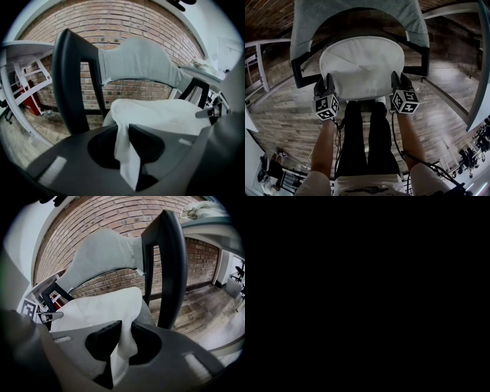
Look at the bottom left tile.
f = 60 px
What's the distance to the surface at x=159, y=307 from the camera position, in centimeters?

Approximately 62.6 centimeters.

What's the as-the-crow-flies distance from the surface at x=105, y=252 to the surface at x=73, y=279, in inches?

It comes to 10.3 inches.

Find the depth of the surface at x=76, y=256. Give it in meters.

0.275 meters, roughly.

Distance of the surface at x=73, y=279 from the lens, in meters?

Roughly 0.299 meters from the viewpoint.

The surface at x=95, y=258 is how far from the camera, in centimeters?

Maybe 29.7 centimeters.

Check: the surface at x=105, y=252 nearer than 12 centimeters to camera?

no

